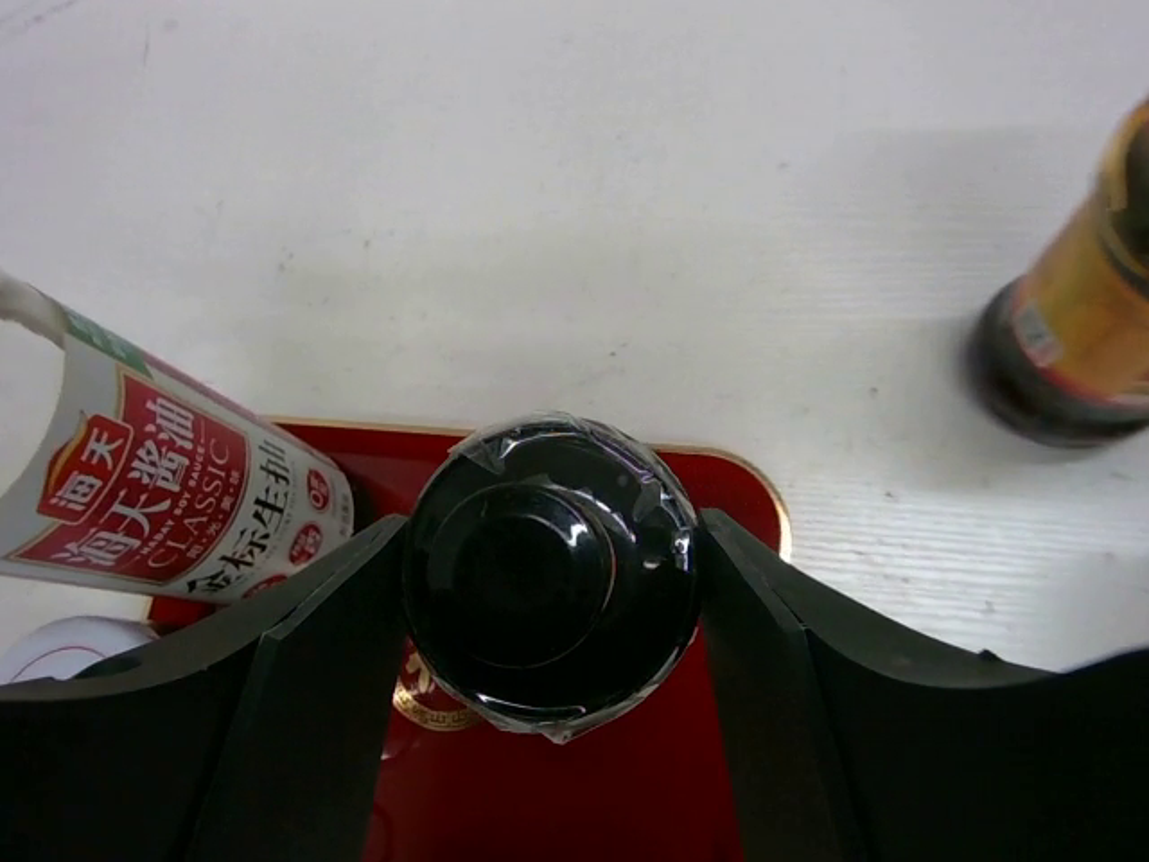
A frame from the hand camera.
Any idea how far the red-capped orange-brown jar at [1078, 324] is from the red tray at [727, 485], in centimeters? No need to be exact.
12 centimeters

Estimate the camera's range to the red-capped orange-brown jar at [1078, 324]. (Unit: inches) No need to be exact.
8 inches

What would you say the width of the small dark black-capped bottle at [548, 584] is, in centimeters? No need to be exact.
6 centimeters

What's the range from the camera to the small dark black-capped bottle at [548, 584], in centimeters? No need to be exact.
12 centimeters

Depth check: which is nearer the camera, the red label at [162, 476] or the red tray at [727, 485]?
the red label

